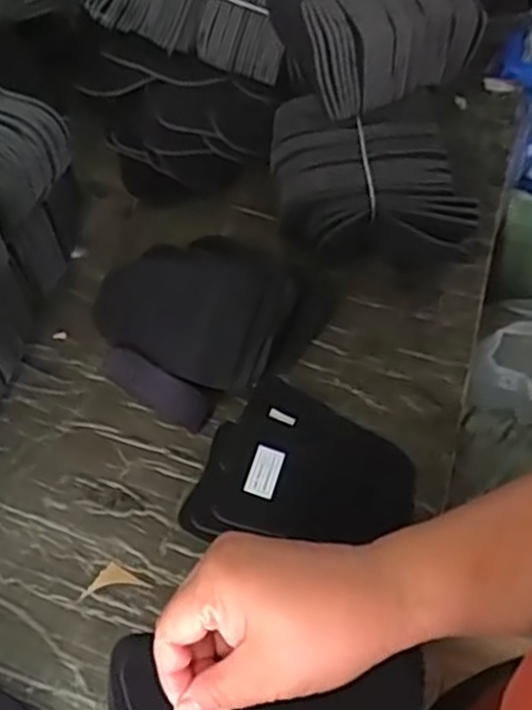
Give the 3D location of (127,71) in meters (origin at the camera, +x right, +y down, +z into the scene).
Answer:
(-0.148, -0.296, 0.794)

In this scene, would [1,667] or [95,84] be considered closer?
[1,667]

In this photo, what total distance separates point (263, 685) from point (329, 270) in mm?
447

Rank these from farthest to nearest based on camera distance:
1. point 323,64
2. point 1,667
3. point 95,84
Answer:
1. point 95,84
2. point 323,64
3. point 1,667

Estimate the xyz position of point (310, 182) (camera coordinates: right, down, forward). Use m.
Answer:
(0.034, -0.148, 0.675)

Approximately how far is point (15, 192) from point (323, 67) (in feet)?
0.941

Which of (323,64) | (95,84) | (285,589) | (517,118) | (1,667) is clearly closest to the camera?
(285,589)

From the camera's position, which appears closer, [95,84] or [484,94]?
[95,84]

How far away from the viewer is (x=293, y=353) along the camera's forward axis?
2.183 feet

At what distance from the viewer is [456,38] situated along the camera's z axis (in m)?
0.697

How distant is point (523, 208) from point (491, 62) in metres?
0.172

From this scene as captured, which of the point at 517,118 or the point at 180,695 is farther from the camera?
the point at 517,118

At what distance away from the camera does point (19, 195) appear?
0.542m

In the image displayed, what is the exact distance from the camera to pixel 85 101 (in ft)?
2.511

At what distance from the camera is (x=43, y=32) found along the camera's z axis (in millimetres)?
759

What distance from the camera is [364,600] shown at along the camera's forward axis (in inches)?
13.21

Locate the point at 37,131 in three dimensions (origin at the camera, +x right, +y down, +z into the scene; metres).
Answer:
(-0.167, -0.162, 0.542)

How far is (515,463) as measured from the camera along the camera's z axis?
810 millimetres

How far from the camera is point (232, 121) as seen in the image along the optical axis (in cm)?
76.4

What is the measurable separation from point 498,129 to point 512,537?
0.619m

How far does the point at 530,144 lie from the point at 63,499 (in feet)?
2.346

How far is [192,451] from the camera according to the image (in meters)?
0.604

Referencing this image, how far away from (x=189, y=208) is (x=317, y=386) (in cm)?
22.4
